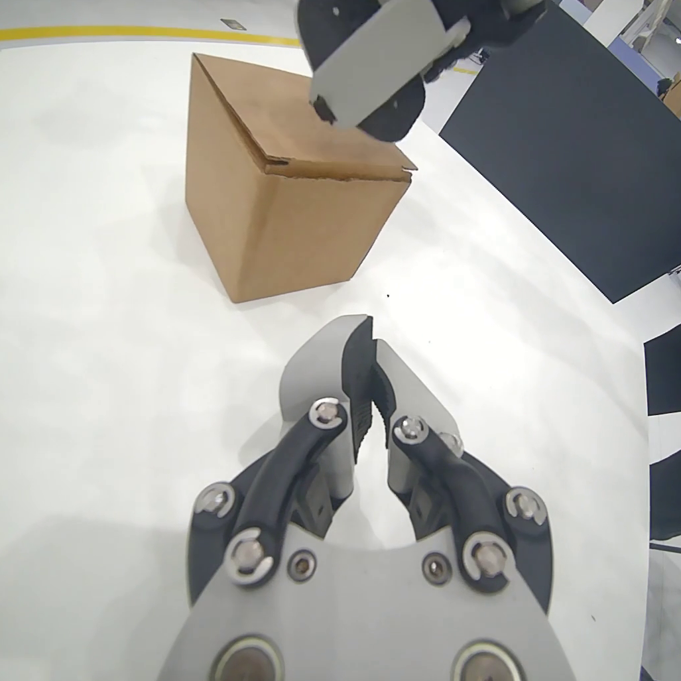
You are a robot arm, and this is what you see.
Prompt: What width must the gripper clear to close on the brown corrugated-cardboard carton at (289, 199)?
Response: 4.6 inches.

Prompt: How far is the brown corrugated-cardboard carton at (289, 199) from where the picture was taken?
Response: 4.9 inches.

